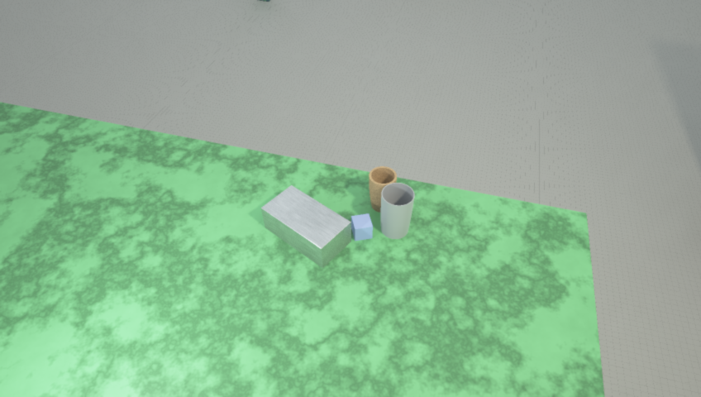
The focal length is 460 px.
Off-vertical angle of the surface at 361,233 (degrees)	0
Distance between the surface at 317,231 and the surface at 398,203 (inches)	7
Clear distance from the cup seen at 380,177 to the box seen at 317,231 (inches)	4
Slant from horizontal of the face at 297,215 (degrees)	0
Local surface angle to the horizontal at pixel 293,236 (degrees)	89
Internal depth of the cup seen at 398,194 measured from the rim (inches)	4
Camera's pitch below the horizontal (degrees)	45
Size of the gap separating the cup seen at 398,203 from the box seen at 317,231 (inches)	3
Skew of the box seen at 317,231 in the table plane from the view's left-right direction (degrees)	40
